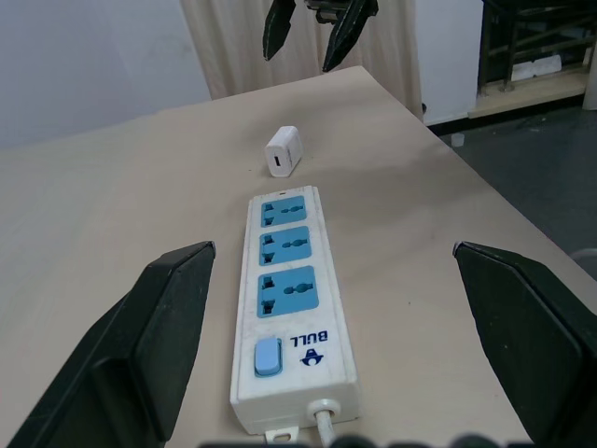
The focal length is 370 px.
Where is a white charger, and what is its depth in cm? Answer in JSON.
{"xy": [284, 148], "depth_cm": 35.2}
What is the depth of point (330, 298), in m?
0.182
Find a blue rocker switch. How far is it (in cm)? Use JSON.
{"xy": [268, 349], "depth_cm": 16.2}
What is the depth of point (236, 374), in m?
0.160
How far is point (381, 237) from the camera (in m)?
0.271
